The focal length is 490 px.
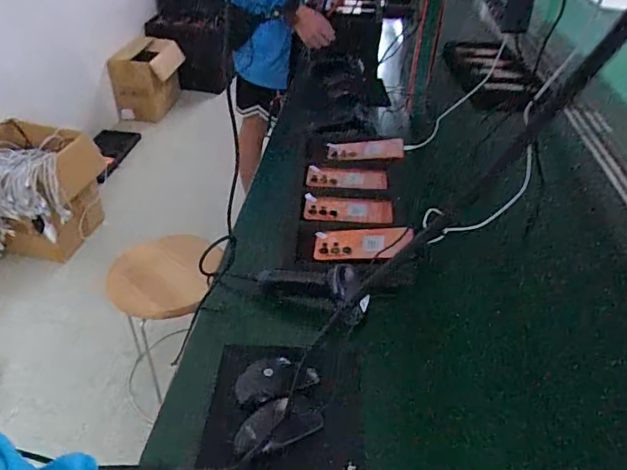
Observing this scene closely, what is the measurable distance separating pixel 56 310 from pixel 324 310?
1.139m

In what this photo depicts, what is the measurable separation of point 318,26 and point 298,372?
1.081m

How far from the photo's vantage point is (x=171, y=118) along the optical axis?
249.3 centimetres

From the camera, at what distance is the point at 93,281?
1.617m

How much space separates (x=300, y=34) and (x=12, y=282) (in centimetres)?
124.8

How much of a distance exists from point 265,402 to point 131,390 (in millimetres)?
911

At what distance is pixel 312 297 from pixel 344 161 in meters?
0.408

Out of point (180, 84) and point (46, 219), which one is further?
point (180, 84)

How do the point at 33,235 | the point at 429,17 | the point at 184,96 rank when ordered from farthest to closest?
the point at 184,96, the point at 33,235, the point at 429,17

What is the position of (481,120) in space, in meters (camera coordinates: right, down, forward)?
(0.370, -0.254, 1.082)

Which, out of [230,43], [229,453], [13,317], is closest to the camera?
[229,453]

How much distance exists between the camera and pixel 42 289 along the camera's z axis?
1.616 meters

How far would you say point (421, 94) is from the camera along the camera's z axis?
4.432 ft

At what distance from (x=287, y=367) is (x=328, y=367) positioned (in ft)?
0.185

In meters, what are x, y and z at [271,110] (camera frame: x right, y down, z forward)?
(-0.140, -0.412, 1.622)

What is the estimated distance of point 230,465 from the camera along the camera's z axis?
0.558 m

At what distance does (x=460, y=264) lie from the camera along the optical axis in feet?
2.345

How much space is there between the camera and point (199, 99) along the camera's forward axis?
2.604 meters

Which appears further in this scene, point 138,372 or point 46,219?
point 46,219

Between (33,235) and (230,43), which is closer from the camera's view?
(33,235)

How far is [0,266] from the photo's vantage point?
171.7 cm

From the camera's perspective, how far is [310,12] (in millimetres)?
1347

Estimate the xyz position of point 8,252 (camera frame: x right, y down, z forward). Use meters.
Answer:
(-1.074, 0.061, 1.726)
